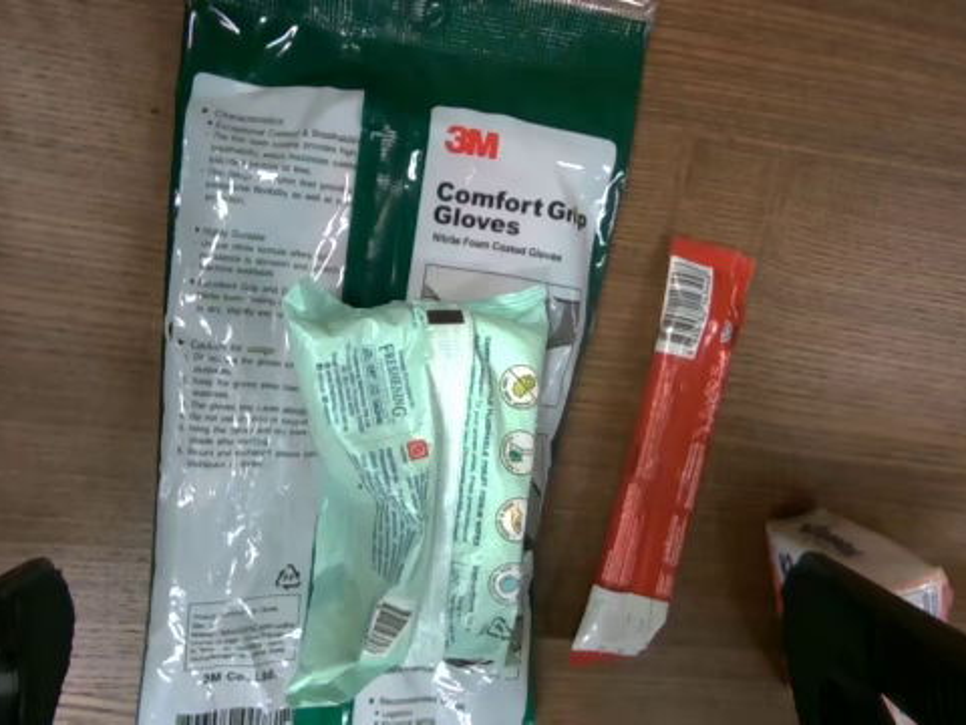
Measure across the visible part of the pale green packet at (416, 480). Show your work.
True size ~ 10.9 cm
Endpoints: (416, 301), (416, 665)
Size in the image = 665 - 301 = 364 px
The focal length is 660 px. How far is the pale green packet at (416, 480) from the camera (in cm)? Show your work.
Distance = focal length * true size / size in the image = 660 * 10.9 / 364 = 19.8 cm
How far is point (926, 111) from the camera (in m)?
0.231
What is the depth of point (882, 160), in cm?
23.1
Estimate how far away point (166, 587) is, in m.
0.197
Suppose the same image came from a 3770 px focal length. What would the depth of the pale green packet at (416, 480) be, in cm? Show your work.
Distance = focal length * true size / size in the image = 3770 * 10.9 / 364 = 112.9 cm
